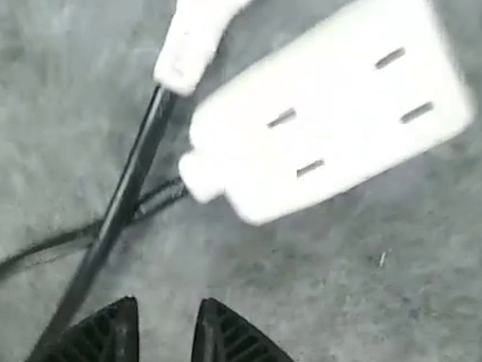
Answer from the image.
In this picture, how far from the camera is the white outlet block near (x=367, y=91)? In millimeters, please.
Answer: 96 mm
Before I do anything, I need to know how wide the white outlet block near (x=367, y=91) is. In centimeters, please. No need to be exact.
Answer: 3 cm
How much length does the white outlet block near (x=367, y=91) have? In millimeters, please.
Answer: 57 mm
